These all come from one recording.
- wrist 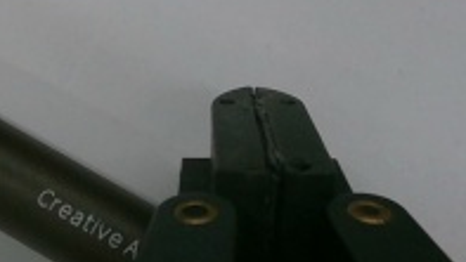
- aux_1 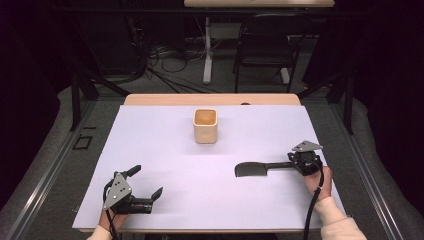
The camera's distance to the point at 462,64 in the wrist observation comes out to 164 mm.
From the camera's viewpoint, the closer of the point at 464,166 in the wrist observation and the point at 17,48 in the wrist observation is the point at 17,48 in the wrist observation.
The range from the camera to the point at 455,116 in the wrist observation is 154 mm.
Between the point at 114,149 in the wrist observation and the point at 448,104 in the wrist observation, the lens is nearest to the point at 114,149 in the wrist observation.
